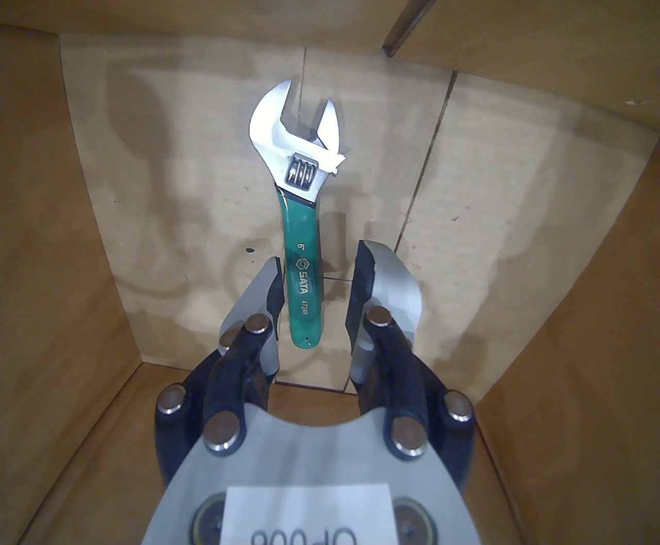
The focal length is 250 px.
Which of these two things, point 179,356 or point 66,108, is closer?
point 66,108

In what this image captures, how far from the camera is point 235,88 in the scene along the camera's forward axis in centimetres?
10.7

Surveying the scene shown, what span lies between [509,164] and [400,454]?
0.443ft

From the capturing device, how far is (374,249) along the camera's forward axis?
11.8 centimetres

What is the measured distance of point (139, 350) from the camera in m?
0.19

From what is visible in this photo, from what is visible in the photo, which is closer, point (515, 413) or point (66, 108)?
point (66, 108)

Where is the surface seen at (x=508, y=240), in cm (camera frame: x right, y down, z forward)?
(10.8, -1.3, 13.4)

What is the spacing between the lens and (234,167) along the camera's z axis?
12.6cm

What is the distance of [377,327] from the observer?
8.5 cm

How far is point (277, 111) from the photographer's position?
10.6cm

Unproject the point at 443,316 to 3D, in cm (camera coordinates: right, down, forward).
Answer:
(8.4, 3.6, 16.3)

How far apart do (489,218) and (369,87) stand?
3.59 inches

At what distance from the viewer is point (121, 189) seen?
131mm

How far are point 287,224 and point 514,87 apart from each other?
0.12m

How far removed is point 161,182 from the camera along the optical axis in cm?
13.0

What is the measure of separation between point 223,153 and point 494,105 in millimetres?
130

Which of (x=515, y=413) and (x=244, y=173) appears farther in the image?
(x=515, y=413)

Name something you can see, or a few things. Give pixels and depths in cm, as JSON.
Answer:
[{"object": "wrench", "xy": [301, 233], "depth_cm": 13.0}]
